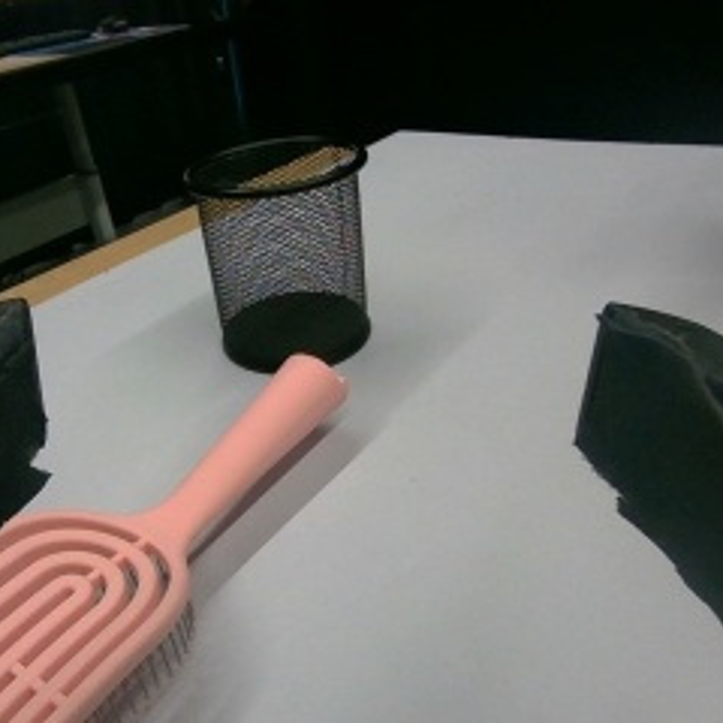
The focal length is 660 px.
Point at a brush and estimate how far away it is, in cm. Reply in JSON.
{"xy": [128, 573], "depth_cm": 20.6}
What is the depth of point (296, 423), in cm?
26.4
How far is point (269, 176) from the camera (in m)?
0.353
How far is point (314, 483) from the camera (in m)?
0.267
